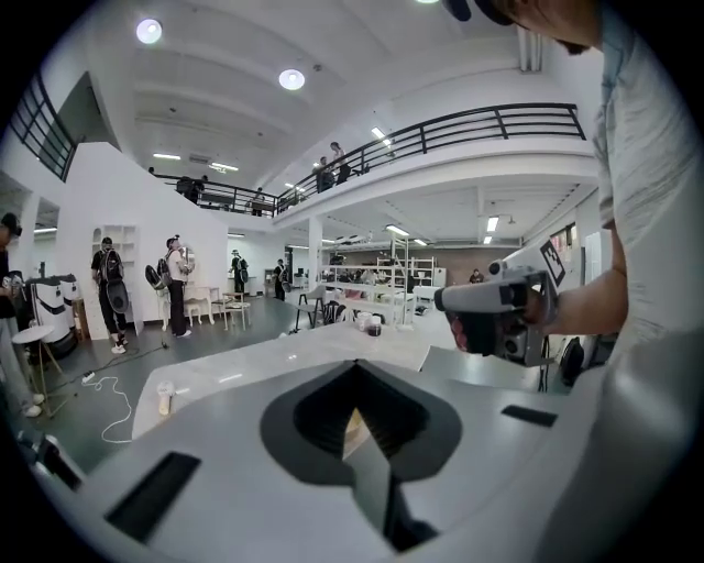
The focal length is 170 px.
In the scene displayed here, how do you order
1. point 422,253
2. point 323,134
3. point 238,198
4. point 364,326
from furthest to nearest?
point 422,253, point 238,198, point 323,134, point 364,326

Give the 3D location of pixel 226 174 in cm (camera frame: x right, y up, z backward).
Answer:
(-463.0, 390.1, -456.0)

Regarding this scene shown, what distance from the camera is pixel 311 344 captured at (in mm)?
787

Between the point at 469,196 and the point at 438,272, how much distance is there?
3.522 metres

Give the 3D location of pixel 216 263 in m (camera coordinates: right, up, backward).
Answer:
(-2.870, 0.370, -2.903)

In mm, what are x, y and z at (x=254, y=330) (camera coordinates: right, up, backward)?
(-1734, -874, -2620)

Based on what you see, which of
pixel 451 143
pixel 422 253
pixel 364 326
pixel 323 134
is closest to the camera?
pixel 364 326

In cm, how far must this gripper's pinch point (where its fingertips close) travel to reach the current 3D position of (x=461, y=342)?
14.2

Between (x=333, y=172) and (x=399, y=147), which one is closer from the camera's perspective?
(x=399, y=147)

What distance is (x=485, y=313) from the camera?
5.56 inches

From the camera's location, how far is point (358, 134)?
3.258m

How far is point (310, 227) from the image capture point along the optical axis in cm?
374.0

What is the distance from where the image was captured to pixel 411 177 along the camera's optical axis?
2067 mm

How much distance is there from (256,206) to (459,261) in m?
7.098

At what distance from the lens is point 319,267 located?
3839 mm

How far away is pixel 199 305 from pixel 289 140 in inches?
192.95

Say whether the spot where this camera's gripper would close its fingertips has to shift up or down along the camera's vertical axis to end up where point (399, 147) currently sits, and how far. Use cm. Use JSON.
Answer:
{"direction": "up", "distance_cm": 250.7}

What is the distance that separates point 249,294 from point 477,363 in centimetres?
613.6

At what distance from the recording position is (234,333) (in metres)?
2.373

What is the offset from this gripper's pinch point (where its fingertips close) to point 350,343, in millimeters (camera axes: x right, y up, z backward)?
(-22, -267, -706)

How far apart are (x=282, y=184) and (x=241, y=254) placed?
2.774 metres

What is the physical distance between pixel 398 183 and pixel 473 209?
2036 mm

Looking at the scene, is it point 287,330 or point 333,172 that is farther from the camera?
point 333,172

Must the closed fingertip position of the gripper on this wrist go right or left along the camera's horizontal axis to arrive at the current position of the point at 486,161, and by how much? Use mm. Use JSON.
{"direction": "right", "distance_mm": 1618}

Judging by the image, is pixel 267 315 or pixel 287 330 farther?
pixel 267 315

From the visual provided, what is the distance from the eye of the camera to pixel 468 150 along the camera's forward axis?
1.482 metres

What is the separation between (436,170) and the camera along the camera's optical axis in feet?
6.052
